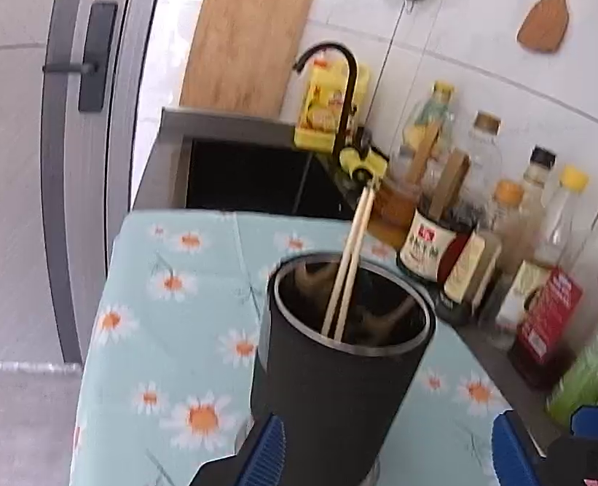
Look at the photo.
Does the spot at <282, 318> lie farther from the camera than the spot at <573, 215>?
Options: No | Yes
No
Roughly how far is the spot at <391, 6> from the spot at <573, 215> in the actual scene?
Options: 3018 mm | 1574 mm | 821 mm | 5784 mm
821 mm
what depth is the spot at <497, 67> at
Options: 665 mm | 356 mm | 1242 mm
665 mm
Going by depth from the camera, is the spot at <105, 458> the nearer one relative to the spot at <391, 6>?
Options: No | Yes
Yes
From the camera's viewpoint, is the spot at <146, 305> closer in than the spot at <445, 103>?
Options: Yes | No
Yes
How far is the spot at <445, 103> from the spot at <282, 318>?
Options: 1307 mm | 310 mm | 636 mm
636 mm
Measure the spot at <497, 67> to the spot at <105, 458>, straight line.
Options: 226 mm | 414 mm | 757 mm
757 mm
